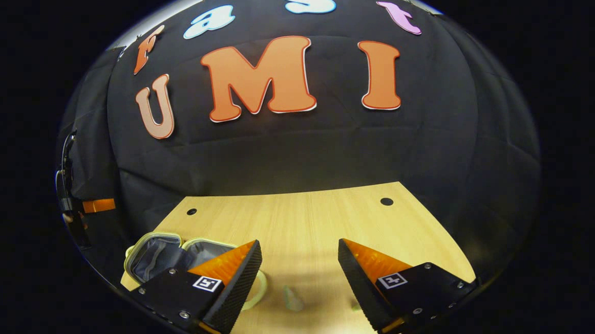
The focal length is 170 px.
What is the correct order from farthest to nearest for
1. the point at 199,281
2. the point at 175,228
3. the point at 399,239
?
the point at 175,228, the point at 399,239, the point at 199,281

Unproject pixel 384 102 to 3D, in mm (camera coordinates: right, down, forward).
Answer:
(305, -258, 482)

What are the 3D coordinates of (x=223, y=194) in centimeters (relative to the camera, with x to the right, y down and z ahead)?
(-35.0, 14.7, 71.7)

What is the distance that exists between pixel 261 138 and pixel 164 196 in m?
0.717

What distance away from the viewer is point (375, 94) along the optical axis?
0.469 metres

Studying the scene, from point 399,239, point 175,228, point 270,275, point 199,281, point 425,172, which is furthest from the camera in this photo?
point 425,172

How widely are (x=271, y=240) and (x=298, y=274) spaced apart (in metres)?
0.159

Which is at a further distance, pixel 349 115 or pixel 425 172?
pixel 425 172

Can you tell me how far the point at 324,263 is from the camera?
350 mm

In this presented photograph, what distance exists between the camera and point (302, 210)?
0.582 m

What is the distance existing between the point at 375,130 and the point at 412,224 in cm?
39.6

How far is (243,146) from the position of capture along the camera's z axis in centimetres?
58.1

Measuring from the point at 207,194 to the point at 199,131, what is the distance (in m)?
0.357

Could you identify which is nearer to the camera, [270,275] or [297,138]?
[270,275]

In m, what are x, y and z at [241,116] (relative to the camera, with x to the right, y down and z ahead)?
(-0.190, -0.195, 0.517)

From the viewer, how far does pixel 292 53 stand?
39.8 centimetres

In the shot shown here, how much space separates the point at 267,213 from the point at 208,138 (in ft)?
1.286

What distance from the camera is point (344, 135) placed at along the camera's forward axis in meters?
0.560

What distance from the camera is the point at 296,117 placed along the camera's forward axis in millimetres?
524

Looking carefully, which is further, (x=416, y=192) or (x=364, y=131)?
(x=416, y=192)

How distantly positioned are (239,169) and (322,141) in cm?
34.7

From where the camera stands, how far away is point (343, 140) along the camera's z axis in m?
0.570

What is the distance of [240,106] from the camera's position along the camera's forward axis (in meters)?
0.496
